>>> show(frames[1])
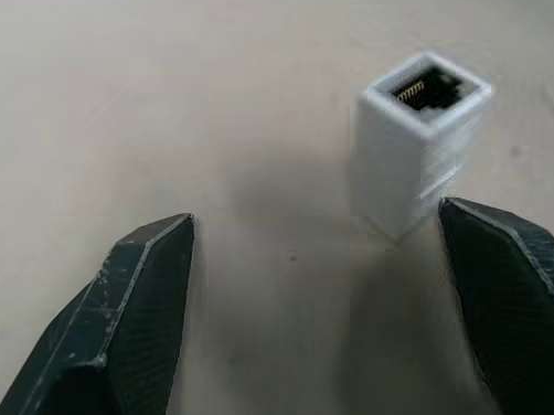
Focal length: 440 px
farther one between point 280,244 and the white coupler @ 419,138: point 280,244
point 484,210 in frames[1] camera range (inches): 3.4
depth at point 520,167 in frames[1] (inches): 4.4
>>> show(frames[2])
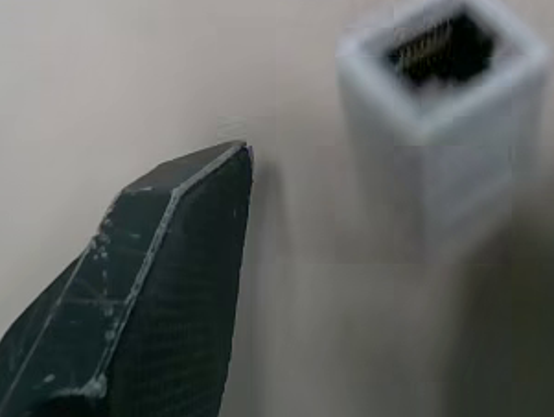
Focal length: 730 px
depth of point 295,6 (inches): 4.9
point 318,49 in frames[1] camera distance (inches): 5.6
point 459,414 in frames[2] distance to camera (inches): 3.5
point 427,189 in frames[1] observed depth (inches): 3.6
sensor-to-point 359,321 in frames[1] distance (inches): 3.6
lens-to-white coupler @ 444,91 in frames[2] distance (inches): 3.5
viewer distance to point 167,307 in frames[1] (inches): 3.0
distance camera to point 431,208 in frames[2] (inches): 3.6
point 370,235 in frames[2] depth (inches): 4.1
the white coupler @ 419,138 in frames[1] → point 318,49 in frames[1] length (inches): 3.0
